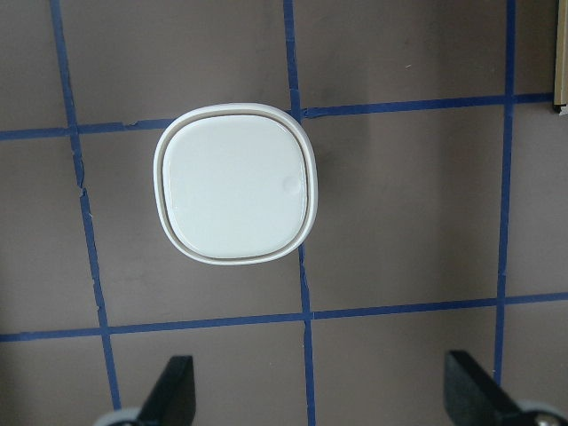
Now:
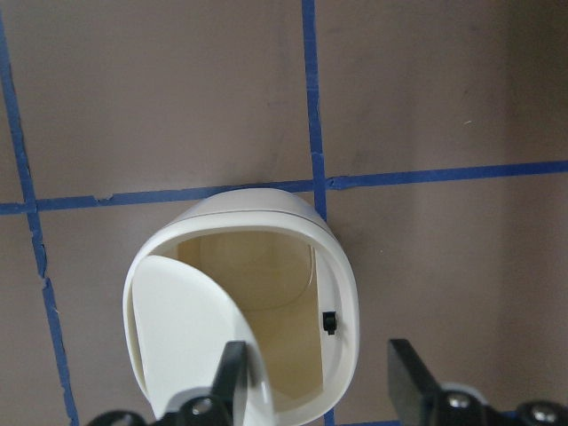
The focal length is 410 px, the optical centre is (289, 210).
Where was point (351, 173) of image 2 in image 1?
[321, 105]
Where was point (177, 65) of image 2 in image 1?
[187, 20]
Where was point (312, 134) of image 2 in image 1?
[290, 74]
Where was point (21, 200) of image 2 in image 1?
[66, 125]
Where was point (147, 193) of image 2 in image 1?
[164, 120]
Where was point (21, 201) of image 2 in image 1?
[66, 126]
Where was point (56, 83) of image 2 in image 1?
[95, 34]
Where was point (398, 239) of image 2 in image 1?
[357, 158]
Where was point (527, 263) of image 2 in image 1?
[458, 178]
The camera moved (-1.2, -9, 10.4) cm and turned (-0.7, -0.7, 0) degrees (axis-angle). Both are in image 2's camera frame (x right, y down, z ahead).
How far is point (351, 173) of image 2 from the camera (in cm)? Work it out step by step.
Match in image 1: (321, 105)
Lens distortion: small
With the camera's turn undone = (321, 105) rotated by (0.7, 0.7, 0) degrees = (326, 100)
Disparity in y = 100 - 173 = -73 px
Pixels from centre = 100 - 210 = -110 px
Depth = (focal length * move down - pixels from centre * move ahead) / disparity = (410 * (-9) - (-110) * 10.4) / (-73) = (-3690 - (-1144)) / (-73) = -2546 / (-73) = 34.9 cm
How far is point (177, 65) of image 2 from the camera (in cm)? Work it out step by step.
Match in image 1: (187, 20)
Lens distortion: small
With the camera's turn undone = (187, 20) rotated by (0.7, 0.7, 0) degrees = (192, 14)
Disparity in y = 14 - 65 = -51 px
Pixels from centre = 14 - 210 = -196 px
Depth = (focal length * move down - pixels from centre * move ahead) / disparity = (410 * (-9) - (-196) * 10.4) / (-51) = (-3690 - (-2038.4)) / (-51) = -1651.6 / (-51) = 32.4 cm
